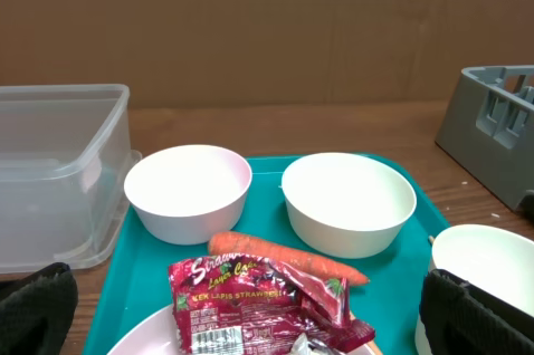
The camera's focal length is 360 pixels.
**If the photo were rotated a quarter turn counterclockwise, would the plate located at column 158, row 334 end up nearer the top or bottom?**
Bottom

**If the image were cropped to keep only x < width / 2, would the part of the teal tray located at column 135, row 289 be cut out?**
No

